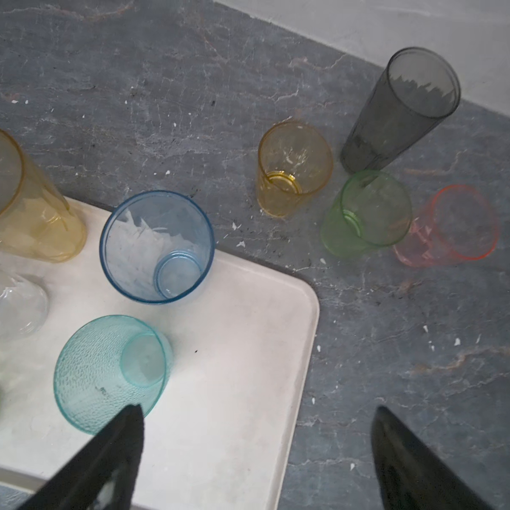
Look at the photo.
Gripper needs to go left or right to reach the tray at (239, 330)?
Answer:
left
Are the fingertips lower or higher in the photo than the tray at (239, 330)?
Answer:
lower
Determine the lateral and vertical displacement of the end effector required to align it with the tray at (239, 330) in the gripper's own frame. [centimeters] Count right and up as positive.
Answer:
(-2.7, -14.1)
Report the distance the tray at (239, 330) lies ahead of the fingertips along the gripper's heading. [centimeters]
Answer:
20.9
